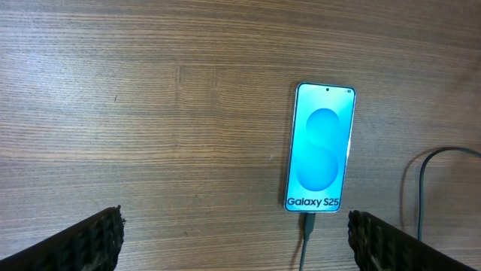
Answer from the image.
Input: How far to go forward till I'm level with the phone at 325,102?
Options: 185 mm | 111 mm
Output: 185 mm
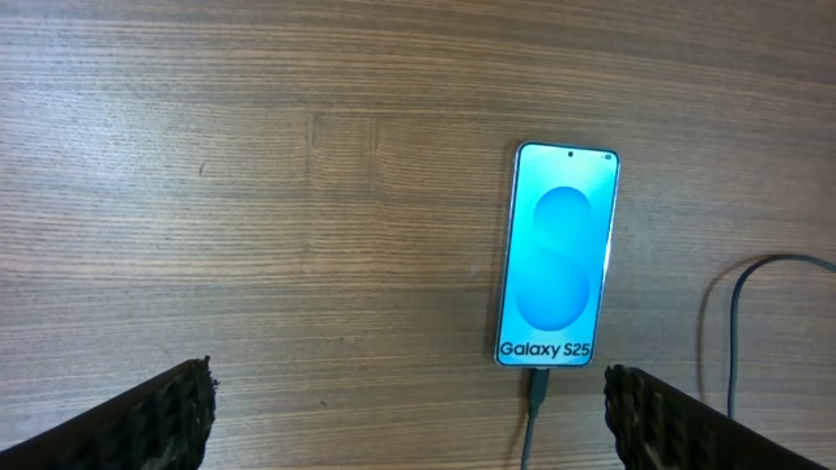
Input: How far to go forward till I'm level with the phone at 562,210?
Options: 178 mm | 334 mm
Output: 178 mm
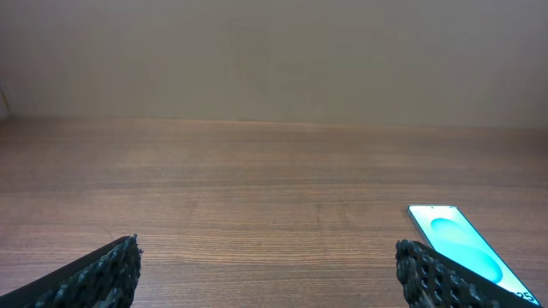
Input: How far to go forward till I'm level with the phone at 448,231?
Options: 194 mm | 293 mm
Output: 194 mm
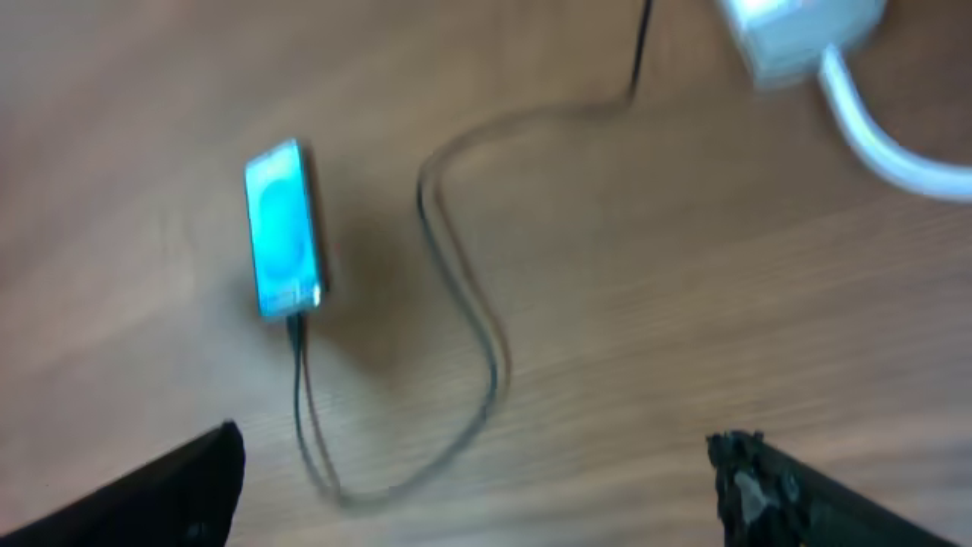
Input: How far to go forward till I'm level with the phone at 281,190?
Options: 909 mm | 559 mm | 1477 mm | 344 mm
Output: 344 mm
